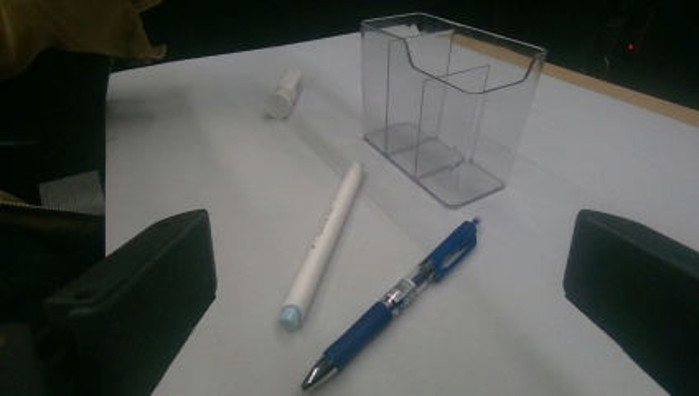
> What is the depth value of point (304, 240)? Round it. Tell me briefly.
9 inches, roughly.
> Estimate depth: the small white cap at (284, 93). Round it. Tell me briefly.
Depth: 15 inches.
